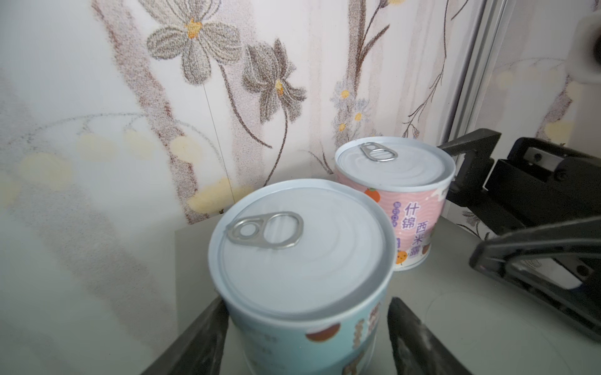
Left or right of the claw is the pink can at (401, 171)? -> right
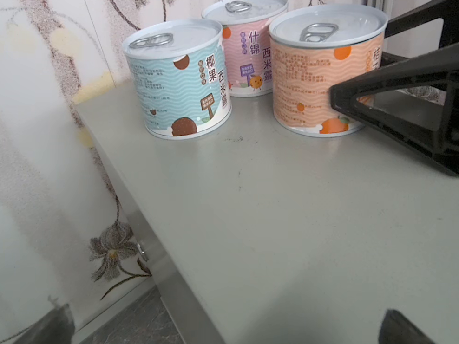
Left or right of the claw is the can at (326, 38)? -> right
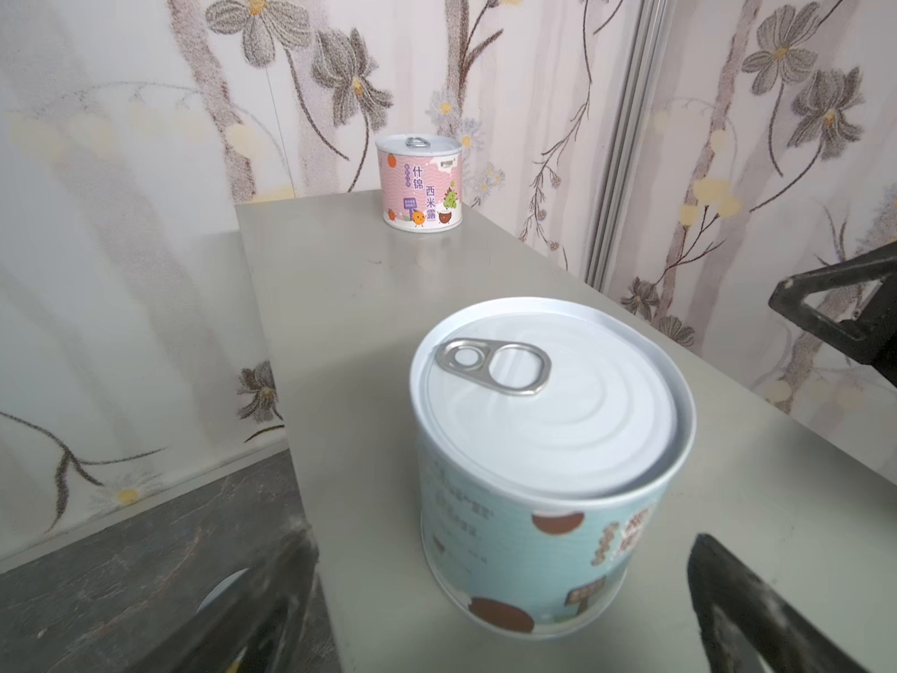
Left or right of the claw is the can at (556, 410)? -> right
